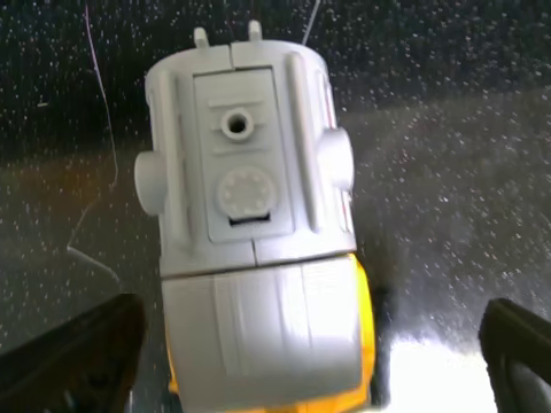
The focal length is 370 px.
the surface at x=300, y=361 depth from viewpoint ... 3.1 inches
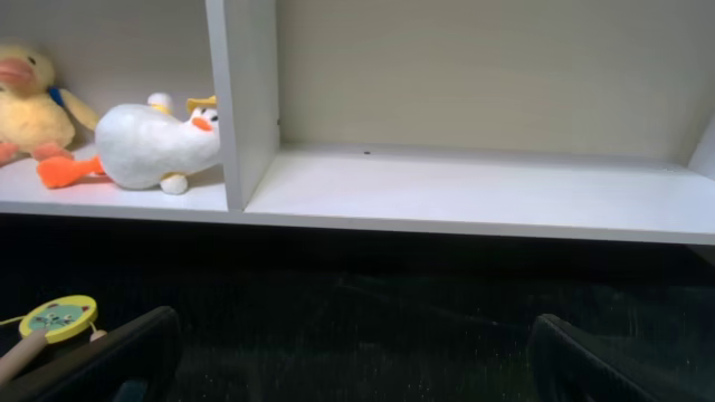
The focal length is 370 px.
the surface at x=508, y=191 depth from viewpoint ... 14.3 inches
